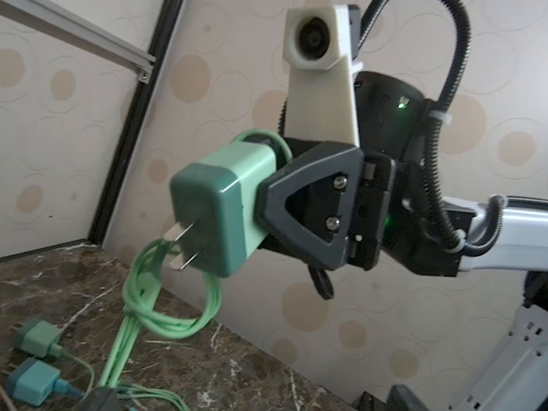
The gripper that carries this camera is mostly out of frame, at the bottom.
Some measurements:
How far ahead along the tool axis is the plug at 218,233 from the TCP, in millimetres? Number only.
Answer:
58
